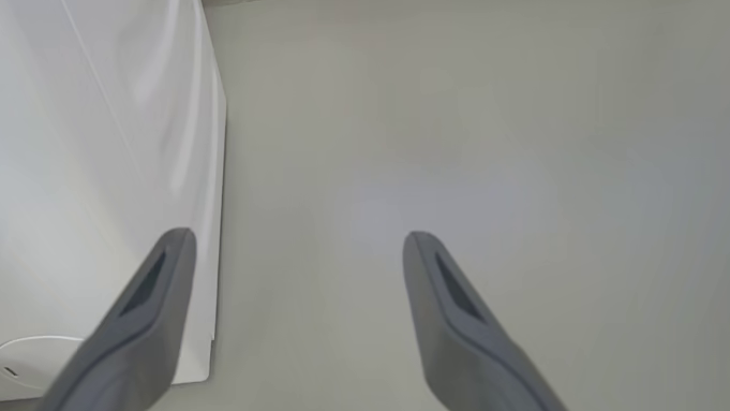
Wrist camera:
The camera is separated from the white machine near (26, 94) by 8.2 in.
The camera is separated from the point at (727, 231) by 22.6 in.
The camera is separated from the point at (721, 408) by 18.1 in.
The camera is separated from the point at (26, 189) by 9.8 in.
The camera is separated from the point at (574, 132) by 26.6 in.
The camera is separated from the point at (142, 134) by 13.0 in.
